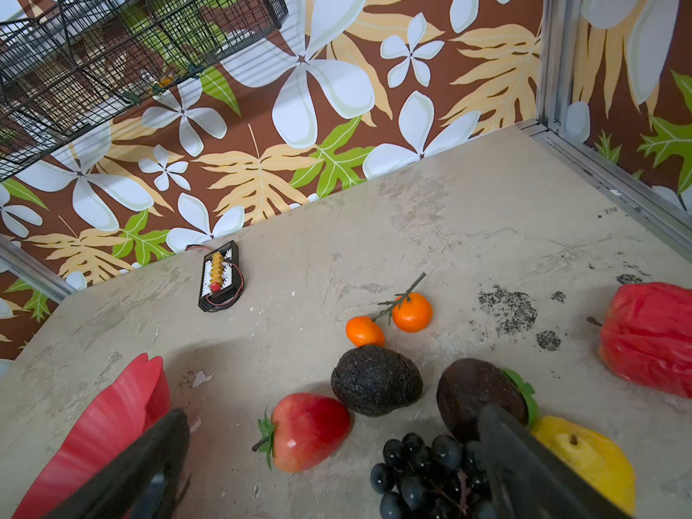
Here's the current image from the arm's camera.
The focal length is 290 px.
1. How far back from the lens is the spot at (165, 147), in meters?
It's about 0.552 meters away.
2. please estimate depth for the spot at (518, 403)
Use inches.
It's 8.4 inches away.
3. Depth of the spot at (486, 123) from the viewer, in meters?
0.558 meters or so.
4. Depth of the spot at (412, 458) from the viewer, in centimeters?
22.1 centimeters.
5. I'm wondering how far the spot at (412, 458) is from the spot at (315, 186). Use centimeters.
50.5 centimeters or so.
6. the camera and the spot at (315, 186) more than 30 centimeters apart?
Yes
